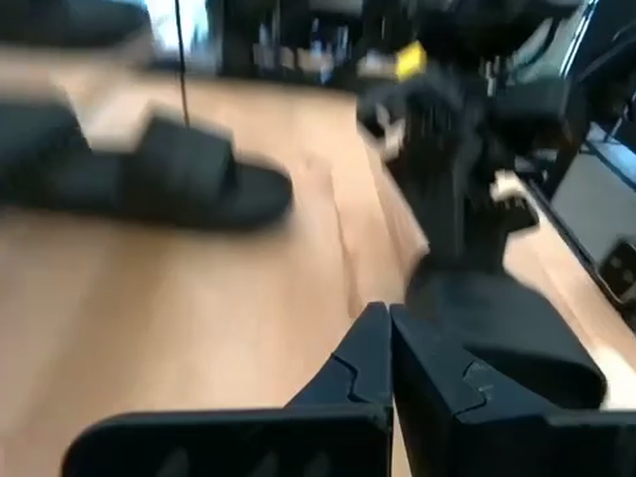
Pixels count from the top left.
(1) how far is pixel column 415, row 445 from pixel column 432, row 88 in real life
Use mm. A rough figure will do.
Solution: 238 mm
(2) Identify the one closer to the camera: pixel column 330, row 233 or pixel column 432, row 88.
Solution: pixel column 432, row 88
(3) Say how far pixel column 330, row 233 is from pixel column 213, row 404. Use mm. A rough figure will do.
Solution: 196 mm
